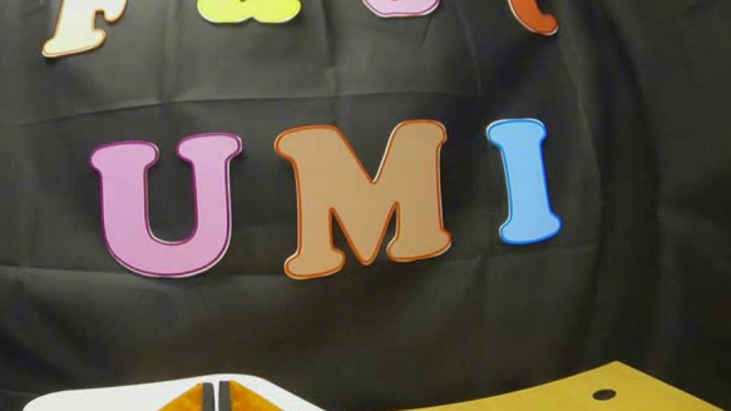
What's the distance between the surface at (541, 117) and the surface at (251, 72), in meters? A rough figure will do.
approx. 0.62 meters
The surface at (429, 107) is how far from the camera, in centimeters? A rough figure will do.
approx. 75 centimeters
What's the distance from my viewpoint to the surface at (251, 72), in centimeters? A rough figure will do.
approx. 69 centimeters
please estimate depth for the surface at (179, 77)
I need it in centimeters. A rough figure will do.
approx. 66 centimeters
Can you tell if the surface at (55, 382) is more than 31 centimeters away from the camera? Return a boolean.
true
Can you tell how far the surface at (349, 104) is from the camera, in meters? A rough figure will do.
approx. 0.72 meters
